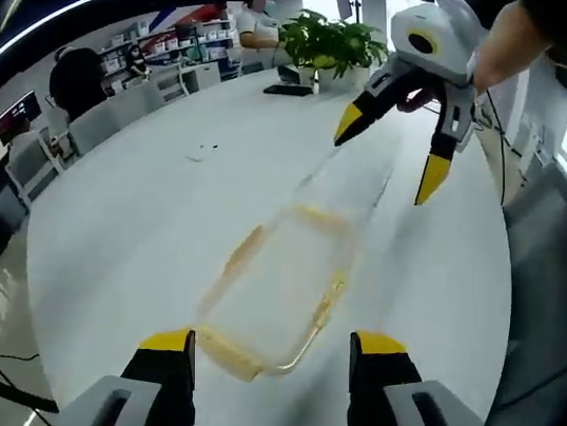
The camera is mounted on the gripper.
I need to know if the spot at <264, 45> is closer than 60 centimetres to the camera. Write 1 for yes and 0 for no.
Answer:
0
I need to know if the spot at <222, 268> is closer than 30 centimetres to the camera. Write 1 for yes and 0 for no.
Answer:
1
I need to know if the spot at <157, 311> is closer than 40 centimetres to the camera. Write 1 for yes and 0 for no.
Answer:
1
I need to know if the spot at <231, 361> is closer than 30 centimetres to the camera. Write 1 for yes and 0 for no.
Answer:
1
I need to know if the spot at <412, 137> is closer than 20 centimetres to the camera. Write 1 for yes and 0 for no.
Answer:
0
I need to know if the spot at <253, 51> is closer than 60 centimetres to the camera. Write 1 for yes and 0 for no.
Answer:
0
